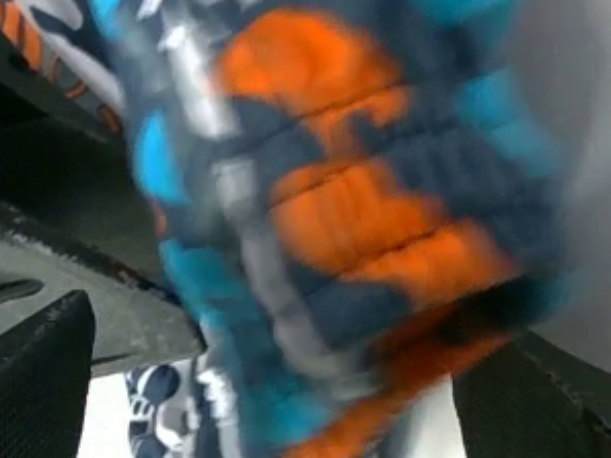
Which one is more distant from the lens: the point at 36,15 or the point at 509,313?
the point at 36,15
What depth would a depth sensor at the camera report for the point at 562,327?
~158 mm
What's the distance from my viewpoint to the point at 309,58?
~109 mm
Given 63 mm, is the point at 31,434 nearer the camera than that? (Y/N)
N
What's the camera depth reading for the point at 387,19?
~109 mm
So how far away from us is the point at 334,46 in this picture?
~108 mm
What distance separates the point at 36,15 from the point at 309,58?
~148 mm
